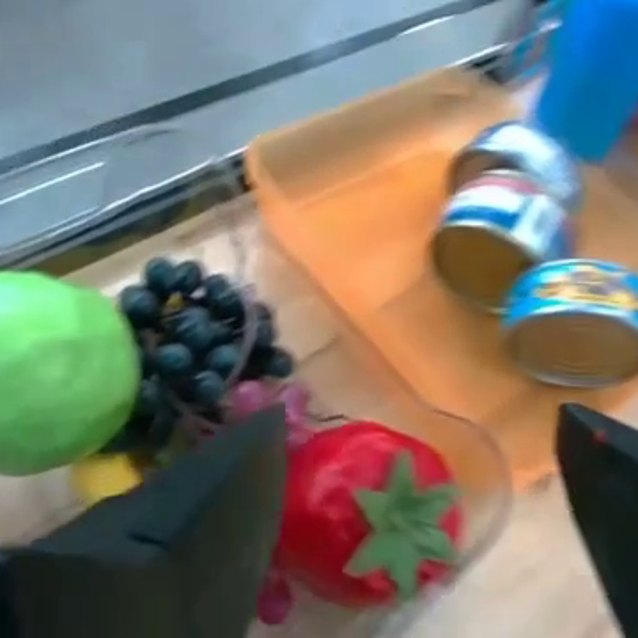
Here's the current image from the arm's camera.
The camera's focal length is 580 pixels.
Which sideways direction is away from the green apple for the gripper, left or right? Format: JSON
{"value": "right"}
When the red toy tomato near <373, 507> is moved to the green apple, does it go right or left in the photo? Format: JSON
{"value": "left"}
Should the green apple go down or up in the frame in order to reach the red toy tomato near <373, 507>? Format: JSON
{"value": "down"}
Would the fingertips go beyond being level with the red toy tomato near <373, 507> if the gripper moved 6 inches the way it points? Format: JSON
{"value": true}
